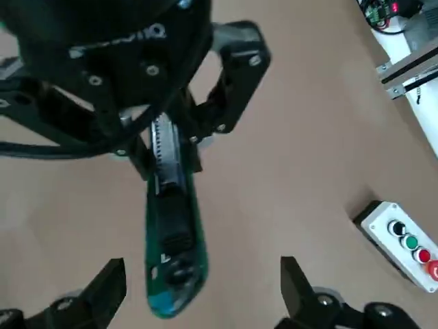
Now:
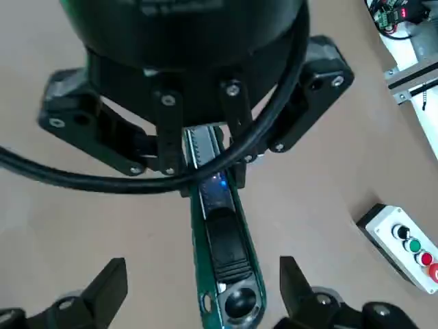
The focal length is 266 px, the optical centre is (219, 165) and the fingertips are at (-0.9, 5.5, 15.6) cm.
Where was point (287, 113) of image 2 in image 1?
[222, 94]
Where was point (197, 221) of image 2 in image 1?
[150, 200]
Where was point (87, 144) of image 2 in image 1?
[35, 124]
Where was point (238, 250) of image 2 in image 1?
[181, 225]
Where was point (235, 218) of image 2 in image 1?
[186, 199]
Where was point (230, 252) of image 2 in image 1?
[174, 226]
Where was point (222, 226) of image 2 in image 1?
[171, 203]
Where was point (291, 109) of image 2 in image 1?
[226, 90]
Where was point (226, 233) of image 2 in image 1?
[174, 209]
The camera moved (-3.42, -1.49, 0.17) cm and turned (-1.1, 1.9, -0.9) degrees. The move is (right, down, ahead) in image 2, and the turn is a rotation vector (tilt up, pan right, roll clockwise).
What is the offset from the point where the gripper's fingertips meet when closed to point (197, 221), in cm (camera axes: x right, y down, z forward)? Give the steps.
In image 1: (150, 200)
Lens distortion: small
With the camera's turn undone = (150, 200) rotated by (1.1, -1.9, 0.9) degrees = (140, 194)
Parallax in x = 140 - 197 = -57 px
Pixels from centre = 140 - 219 = -79 px
Depth = (focal length · move right - pixels from centre · move ahead) / parallax = (266 · (-3.42) - (-79) · 0.17) / (-57) = (-909.72 - (-13.43)) / (-57) = -896.29 / (-57) = 15.7 cm
Right of the camera = (x - centre x) · depth / focal length = (197 - 219) · 15.7 / 266 = -1.3 cm
Down from the camera = (y - centre y) · depth / focal length = (221 - 165) · 15.7 / 266 = 3.3 cm
Offset = (right, down, depth) - fingertips = (-1.3, 3.3, 15.7) - (-0.9, 5.5, 15.6) = (-0.4, -2.2, 0.1) cm
Would closing now pinch that exact spot? no
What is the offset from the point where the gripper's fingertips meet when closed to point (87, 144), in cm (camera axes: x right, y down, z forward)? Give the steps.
In image 1: (35, 124)
Lens distortion: small
With the camera's turn undone = (35, 124) rotated by (1.1, -1.9, 0.9) degrees = (22, 115)
Parallax in x = 22 - 87 = -65 px
Pixels from centre = 22 - 219 = -197 px
Depth = (focal length · move right - pixels from centre · move ahead) / parallax = (266 · (-3.42) - (-197) · 0.17) / (-65) = (-909.72 - (-33.49)) / (-65) = -876.23 / (-65) = 13.5 cm
Right of the camera = (x - centre x) · depth / focal length = (87 - 219) · 13.5 / 266 = -6.7 cm
Down from the camera = (y - centre y) · depth / focal length = (144 - 165) · 13.5 / 266 = -1.1 cm
Offset = (right, down, depth) - fingertips = (-6.7, -1.1, 13.5) - (-0.9, 5.5, 15.6) = (-5.8, -6.6, -2.1) cm
Would closing now pinch that exact spot? no
